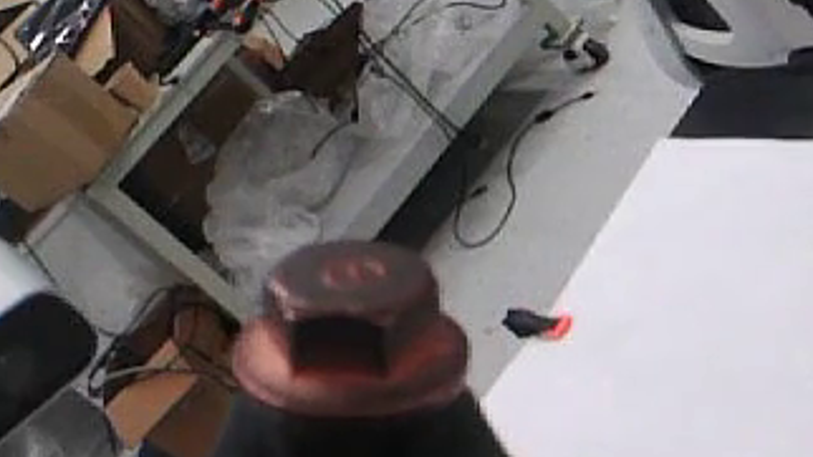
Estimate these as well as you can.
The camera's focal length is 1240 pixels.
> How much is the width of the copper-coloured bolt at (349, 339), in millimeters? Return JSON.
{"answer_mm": 18}
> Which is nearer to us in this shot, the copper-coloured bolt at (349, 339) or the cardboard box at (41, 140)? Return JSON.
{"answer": "copper-coloured bolt"}
